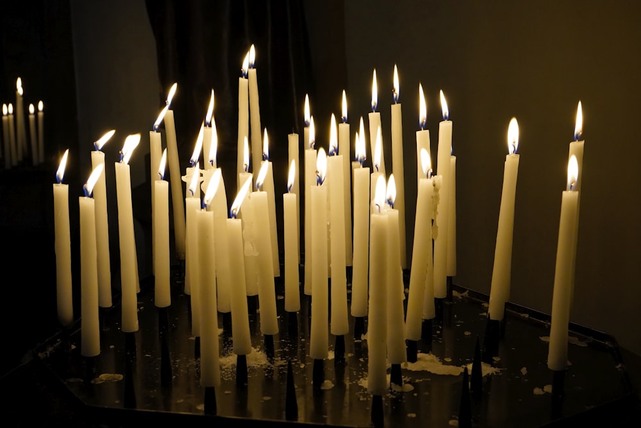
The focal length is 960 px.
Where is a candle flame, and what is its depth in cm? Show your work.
Location: (240, 197)
Edges: (231, 217), (250, 176)
Apparent size = √((250 - 231)² + (217 - 176)²) = 45 px
Actual size ≈ 4.9 cm
Distance = focal length × actual size / apparent size = 960 × 4.9 / 45 = 104.5 cm
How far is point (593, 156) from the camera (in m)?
1.414
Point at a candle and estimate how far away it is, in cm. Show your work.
Location: (336, 237)
Edges: (332, 113), (340, 335)
Apparent size = √((340 - 332)² + (335 - 113)²) = 222 px
Actual size ≈ 25.3 cm
Distance = focal length × actual size / apparent size = 960 × 25.3 / 222 = 109.4 cm
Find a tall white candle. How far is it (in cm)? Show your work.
Location: (377, 296)
Edges: (375, 394), (381, 175)
Apparent size = √((381 - 375)² + (394 - 175)²) = 219 px
Actual size ≈ 22.1 cm
Distance = focal length × actual size / apparent size = 960 × 22.1 / 219 = 96.9 cm
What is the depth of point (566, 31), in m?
1.437
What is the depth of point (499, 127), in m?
1.602
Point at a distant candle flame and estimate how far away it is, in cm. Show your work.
Location: (395, 85)
Edges: (395, 64), (395, 103)
Apparent size = 103 - 64 = 39 px
Actual size ≈ 5.3 cm
Distance = focal length × actual size / apparent size = 960 × 5.3 / 39 = 130.5 cm
